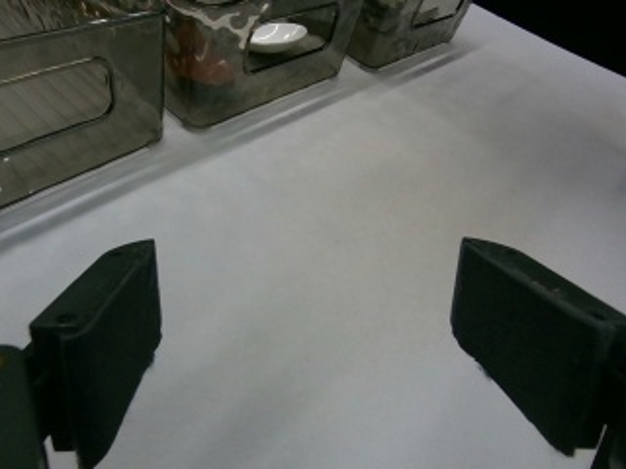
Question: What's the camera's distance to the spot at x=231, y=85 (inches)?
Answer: 9.8 in.

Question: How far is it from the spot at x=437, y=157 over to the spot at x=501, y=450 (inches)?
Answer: 7.5 in.

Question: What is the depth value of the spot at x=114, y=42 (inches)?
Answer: 6.9 in.

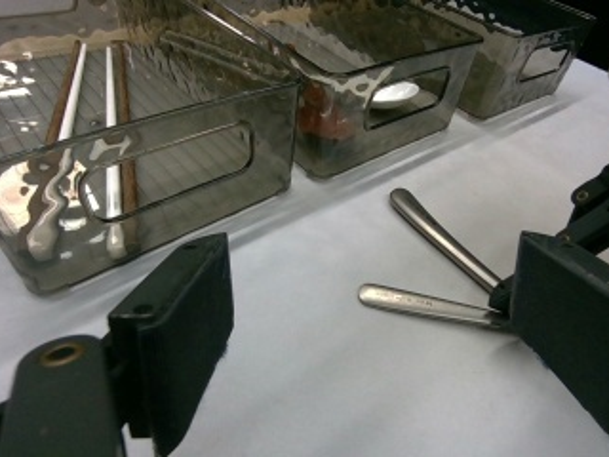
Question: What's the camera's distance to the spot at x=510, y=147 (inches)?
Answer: 13.3 in.

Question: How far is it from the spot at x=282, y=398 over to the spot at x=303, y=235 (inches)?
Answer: 3.8 in.

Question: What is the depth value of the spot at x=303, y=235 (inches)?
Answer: 9.6 in.

